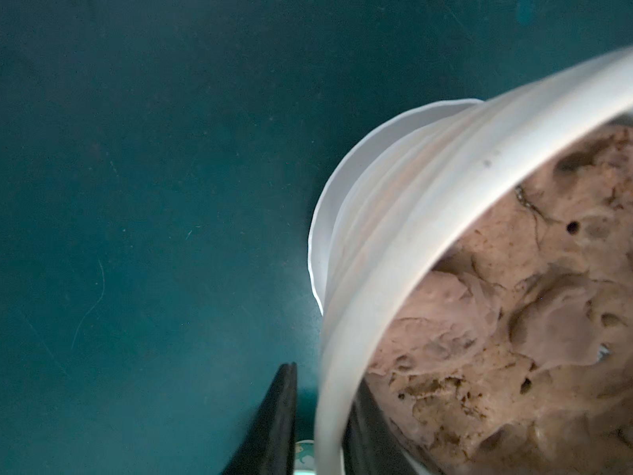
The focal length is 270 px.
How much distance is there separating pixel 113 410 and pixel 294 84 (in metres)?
0.381

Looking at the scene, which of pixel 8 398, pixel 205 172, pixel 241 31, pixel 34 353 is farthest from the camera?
pixel 8 398

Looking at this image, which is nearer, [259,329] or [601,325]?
[601,325]

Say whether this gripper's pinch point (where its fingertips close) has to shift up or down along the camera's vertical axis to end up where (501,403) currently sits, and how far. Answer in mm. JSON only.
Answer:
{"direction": "down", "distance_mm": 27}

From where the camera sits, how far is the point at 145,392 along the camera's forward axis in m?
0.302

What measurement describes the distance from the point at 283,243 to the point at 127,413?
0.272 metres

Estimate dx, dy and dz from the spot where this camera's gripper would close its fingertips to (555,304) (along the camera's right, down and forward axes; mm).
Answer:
(102, -21, 18)

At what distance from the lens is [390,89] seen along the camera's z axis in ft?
0.648

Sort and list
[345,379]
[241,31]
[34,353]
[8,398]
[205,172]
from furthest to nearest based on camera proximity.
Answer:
[8,398] → [34,353] → [205,172] → [241,31] → [345,379]

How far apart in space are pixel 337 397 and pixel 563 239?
11.3 centimetres

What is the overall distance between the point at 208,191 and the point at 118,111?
9.0cm

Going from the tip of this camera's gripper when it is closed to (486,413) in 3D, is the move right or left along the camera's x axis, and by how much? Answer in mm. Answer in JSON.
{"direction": "right", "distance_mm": 81}

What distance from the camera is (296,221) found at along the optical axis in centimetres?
23.1

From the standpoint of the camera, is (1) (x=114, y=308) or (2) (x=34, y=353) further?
(2) (x=34, y=353)

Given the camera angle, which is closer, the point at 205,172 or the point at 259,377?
the point at 205,172

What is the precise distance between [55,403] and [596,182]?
50.0 cm

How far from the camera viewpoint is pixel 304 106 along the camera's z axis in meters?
0.205

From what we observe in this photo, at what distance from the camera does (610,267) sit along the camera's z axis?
11.1 cm

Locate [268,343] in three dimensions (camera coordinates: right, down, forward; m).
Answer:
(-0.049, 0.100, 0.273)

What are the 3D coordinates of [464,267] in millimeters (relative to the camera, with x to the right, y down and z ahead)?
(63, 12, 112)

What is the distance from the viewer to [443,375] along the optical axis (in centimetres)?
12.5

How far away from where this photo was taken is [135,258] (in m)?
0.252

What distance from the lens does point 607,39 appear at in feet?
0.585

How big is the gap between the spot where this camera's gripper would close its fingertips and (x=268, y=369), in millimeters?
209

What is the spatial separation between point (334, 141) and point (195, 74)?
0.117 metres

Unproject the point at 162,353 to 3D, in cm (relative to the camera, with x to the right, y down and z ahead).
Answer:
(-16.1, 11.4, 28.4)

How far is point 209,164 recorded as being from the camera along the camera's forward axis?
22.2 cm
